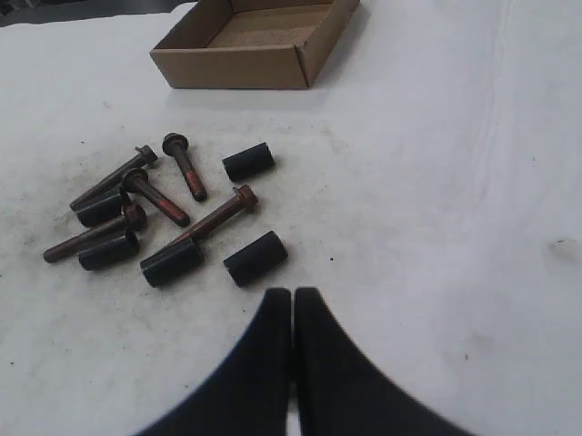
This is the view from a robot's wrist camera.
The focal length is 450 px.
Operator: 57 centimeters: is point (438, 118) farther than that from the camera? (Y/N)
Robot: N
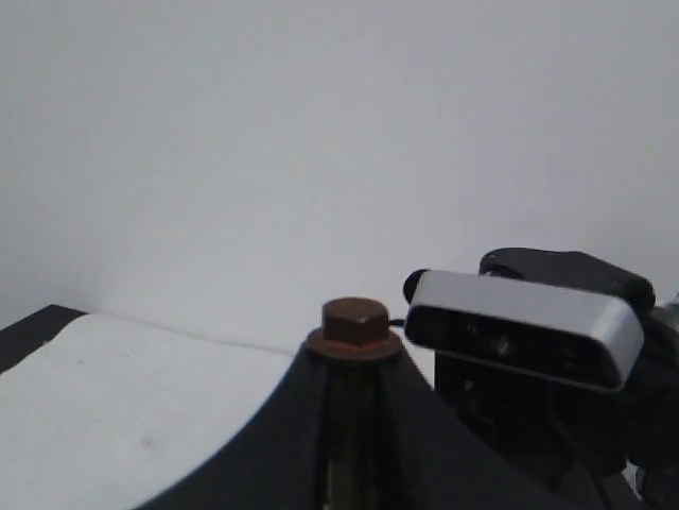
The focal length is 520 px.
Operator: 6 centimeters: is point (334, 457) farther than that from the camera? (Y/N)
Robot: Y
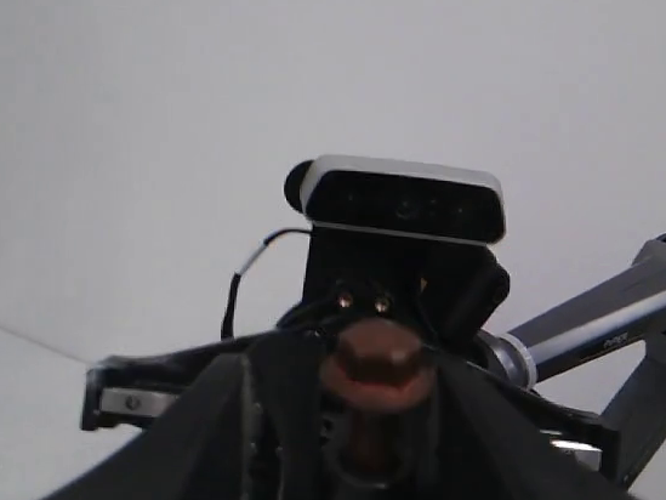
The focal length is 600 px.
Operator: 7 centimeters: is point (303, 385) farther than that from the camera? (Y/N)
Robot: Y
